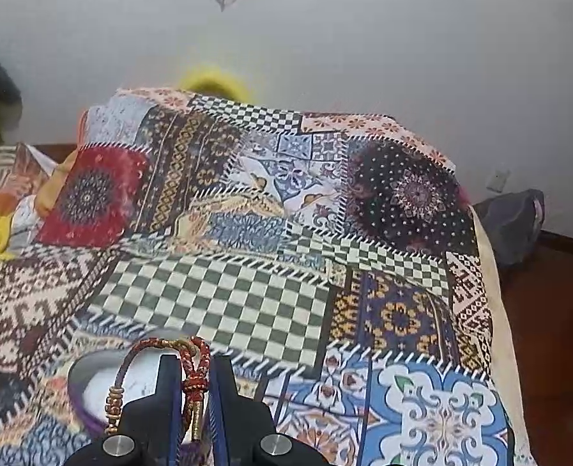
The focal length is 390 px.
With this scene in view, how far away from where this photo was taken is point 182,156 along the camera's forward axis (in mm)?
662

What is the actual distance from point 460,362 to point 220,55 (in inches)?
52.66

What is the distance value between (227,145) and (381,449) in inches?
23.00

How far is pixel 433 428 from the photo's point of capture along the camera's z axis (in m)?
0.262

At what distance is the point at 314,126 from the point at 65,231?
531 millimetres

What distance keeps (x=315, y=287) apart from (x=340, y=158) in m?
0.431

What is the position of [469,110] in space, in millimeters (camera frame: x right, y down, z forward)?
(748, -484, 1395)

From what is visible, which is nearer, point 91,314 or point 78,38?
point 91,314

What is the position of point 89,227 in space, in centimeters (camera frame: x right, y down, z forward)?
(-31.5, -1.2, 58.0)

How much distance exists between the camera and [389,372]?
30.9cm

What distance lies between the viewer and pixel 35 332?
0.964ft

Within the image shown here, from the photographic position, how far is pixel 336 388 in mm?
292

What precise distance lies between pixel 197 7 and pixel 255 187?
0.992 meters

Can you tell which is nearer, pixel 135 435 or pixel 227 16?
pixel 135 435

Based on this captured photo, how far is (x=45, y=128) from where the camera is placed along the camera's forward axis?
4.944 ft

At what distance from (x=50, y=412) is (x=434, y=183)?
2.256 feet

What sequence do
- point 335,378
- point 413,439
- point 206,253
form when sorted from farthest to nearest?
point 206,253, point 335,378, point 413,439

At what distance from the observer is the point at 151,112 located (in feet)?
2.272

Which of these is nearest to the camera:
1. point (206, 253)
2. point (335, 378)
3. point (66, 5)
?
point (335, 378)

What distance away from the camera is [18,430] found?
0.659 ft

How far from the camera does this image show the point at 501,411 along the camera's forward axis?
28.0cm

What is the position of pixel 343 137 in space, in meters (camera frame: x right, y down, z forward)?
(0.119, -0.190, 0.774)

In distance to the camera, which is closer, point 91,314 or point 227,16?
point 91,314
